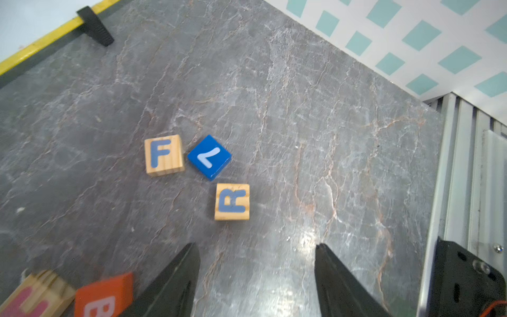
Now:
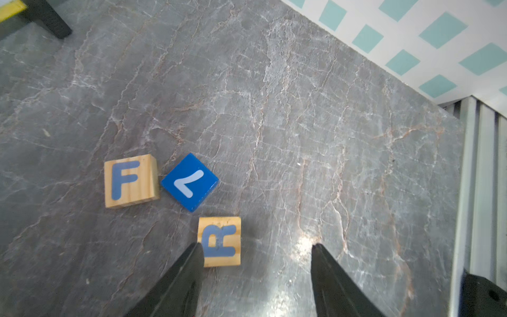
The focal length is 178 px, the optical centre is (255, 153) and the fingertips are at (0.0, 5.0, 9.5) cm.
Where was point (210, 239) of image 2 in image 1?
[225, 199]
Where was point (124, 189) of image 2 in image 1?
[160, 159]
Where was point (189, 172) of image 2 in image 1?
[209, 149]
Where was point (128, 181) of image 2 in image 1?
[163, 154]
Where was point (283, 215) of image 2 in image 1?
[283, 186]
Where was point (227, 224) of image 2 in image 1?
[239, 188]
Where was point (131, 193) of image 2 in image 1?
[165, 163]
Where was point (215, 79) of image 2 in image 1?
[227, 78]
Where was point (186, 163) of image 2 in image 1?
[206, 142]
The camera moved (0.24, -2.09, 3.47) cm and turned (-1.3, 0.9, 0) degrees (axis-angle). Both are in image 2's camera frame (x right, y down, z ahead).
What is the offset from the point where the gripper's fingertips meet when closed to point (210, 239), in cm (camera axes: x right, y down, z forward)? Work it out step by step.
In image 1: (225, 199)
Lens distortion: small
With the camera's turn undone = (225, 199) rotated by (1.3, -0.9, 0) degrees = (222, 195)
Shift in y = 195 - 239 = -44 px
Pixels from centre = 195 - 153 = 42 px
Depth = (focal length · move down - pixels from centre · move ahead) / shift = (178 · (-2.09) - 42 · 3.47) / (-44) = (-372.02 - 145.74) / (-44) = -517.76 / (-44) = 11.8 cm
Right of the camera ≈ -3.0 cm
Down from the camera ≈ 5.3 cm
From the fingertips = (right, down, depth) - fingertips = (-3.0, 5.3, 11.8) - (0.0, 5.0, 9.5) = (-3.0, 0.3, 2.3) cm
Between the fingers? no
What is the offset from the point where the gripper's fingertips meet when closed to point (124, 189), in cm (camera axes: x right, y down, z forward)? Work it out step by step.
In image 1: (160, 159)
Lens distortion: small
With the camera's turn undone = (160, 159) rotated by (1.3, -0.9, 0) degrees = (156, 155)
Shift in y = 155 - 189 = -34 px
Pixels from centre = 155 - 153 = 2 px
Depth = (focal length · move down - pixels from centre · move ahead) / shift = (178 · (-2.09) - 2 · 3.47) / (-34) = (-372.02 - 6.94) / (-34) = -378.96 / (-34) = 11.1 cm
Right of the camera = (x - centre x) · depth / focal length = (124 - 255) · 11.1 / 178 = -8.2 cm
Down from the camera = (y - centre y) · depth / focal length = (189 - 153) · 11.1 / 178 = 2.2 cm
From the fingertips = (right, down, depth) - fingertips = (-8.2, 2.2, 11.1) - (0.0, 5.0, 9.5) = (-8.2, -2.8, 1.6) cm
Between the fingers? no
